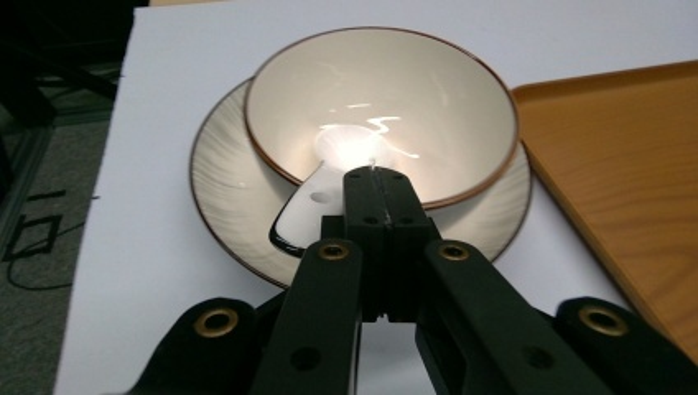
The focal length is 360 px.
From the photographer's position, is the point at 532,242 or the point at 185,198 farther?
the point at 185,198

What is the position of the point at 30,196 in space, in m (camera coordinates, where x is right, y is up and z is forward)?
(-0.936, 0.003, 1.041)

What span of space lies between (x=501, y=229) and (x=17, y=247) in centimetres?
123.2

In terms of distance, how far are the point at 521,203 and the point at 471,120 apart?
0.05m

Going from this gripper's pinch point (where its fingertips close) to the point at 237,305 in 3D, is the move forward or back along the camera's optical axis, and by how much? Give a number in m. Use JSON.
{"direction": "back", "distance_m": 0.047}

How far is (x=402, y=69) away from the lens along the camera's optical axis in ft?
0.62

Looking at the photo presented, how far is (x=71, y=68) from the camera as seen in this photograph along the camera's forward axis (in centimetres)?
123.0

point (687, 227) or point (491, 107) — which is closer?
point (491, 107)

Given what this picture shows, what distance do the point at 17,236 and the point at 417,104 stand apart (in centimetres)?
122.6

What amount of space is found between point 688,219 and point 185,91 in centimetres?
33.6

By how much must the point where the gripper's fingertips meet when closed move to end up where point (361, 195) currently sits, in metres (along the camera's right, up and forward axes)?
(-0.006, 0.003, -0.011)

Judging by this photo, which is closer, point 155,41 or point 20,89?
point 155,41

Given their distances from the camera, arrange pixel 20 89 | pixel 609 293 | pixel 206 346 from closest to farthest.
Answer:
1. pixel 206 346
2. pixel 609 293
3. pixel 20 89

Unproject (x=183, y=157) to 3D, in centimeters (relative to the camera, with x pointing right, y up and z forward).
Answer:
(-10.7, 2.6, 23.1)

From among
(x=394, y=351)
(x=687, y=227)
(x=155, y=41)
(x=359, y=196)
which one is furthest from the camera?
(x=155, y=41)

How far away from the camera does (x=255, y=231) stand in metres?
0.18

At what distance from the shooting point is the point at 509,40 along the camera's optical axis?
30.8cm

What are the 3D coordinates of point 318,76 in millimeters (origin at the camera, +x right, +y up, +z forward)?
(-16, 62, 183)

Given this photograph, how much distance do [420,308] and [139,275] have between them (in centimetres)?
15.7

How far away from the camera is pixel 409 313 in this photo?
0.09m

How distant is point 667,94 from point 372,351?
11.62 inches

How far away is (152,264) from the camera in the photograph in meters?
0.18

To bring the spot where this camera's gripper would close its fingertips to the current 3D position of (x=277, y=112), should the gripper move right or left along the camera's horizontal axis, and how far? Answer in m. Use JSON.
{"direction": "left", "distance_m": 0.043}

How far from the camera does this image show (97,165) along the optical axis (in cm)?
112.2

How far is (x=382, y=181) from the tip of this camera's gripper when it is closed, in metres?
0.007

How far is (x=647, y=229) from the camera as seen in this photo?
0.637 feet

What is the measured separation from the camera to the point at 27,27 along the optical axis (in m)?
1.29
